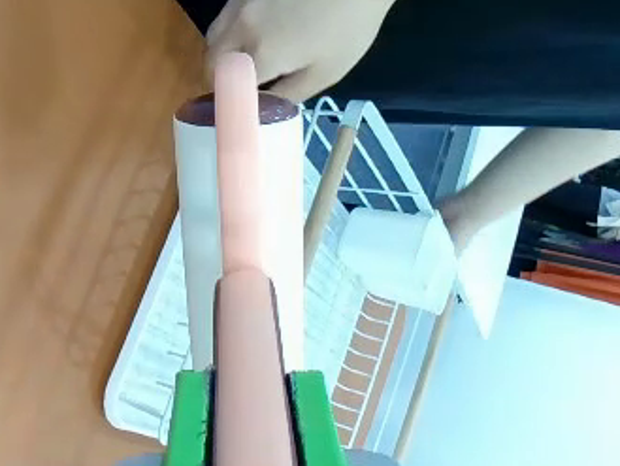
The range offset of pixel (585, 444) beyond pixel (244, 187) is 146cm.
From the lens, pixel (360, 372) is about 99cm away.
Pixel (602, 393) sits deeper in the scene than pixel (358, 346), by 71cm.
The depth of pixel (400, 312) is 110cm.
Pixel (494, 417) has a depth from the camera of 172cm.
